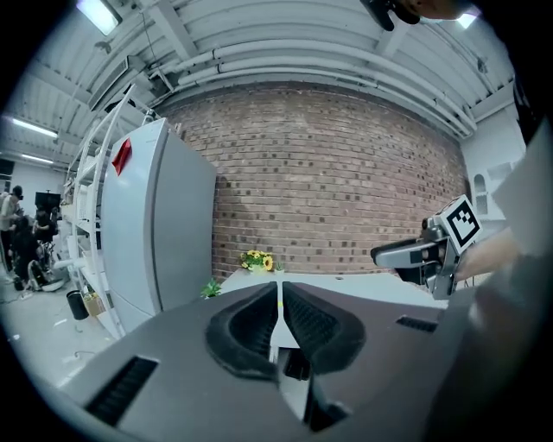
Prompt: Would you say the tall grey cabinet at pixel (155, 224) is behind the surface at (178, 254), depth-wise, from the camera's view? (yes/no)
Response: No.

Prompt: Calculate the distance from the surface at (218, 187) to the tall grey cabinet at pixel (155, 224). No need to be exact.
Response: 60 cm.

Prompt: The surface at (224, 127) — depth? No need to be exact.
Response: 95 cm.

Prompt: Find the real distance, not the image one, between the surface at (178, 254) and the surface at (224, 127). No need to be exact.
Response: 106 cm.

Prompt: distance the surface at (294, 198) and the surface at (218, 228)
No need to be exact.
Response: 61 cm.

